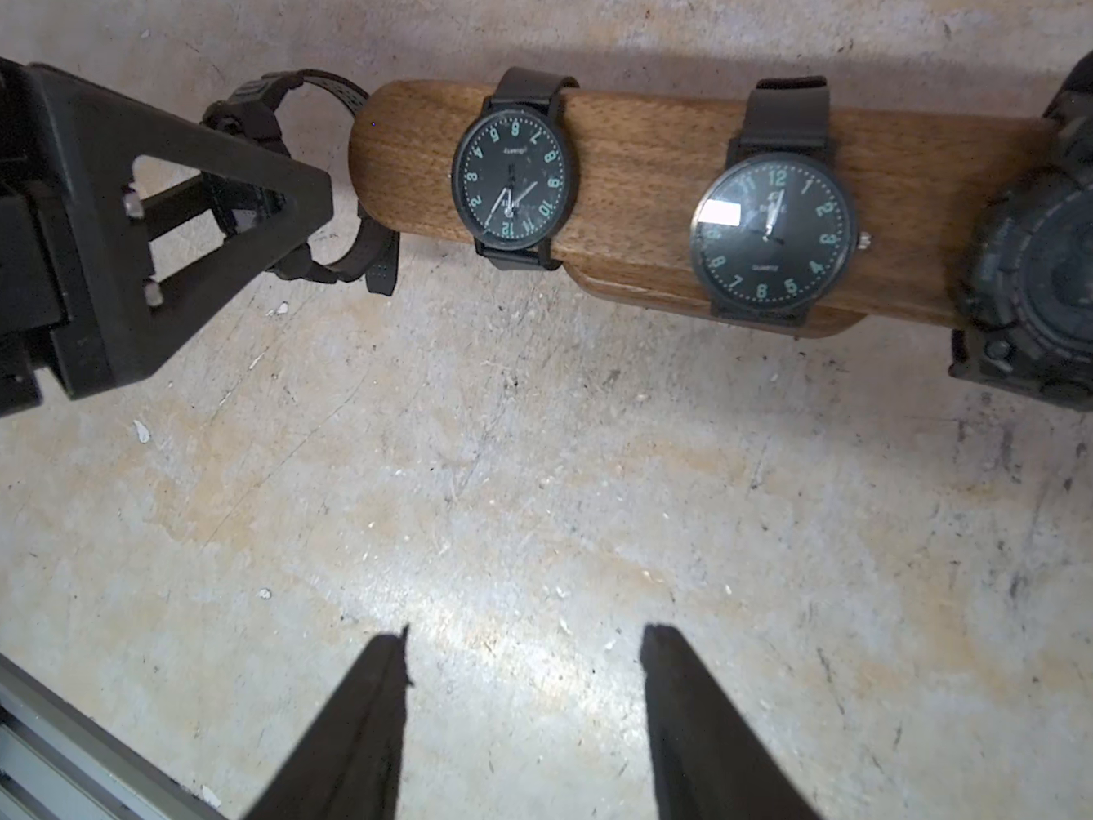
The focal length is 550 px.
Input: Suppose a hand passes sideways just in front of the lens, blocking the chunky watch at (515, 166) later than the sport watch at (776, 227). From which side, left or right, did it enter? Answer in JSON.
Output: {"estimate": "right"}
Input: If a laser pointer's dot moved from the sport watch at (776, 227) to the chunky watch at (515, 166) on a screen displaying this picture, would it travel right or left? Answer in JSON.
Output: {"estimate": "left"}
